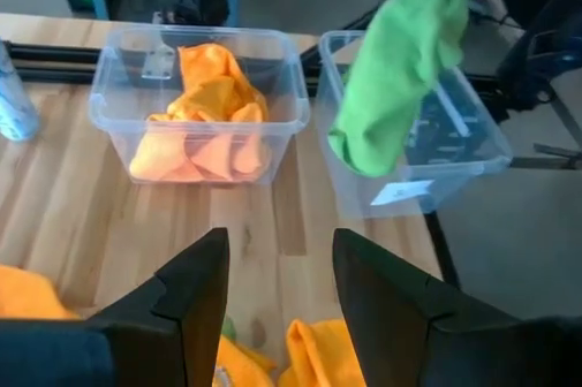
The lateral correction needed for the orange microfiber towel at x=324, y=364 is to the right.
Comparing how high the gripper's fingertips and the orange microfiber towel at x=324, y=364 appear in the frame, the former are higher.
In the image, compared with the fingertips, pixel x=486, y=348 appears lower.
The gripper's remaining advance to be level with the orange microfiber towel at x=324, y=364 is 21.7 centimetres.
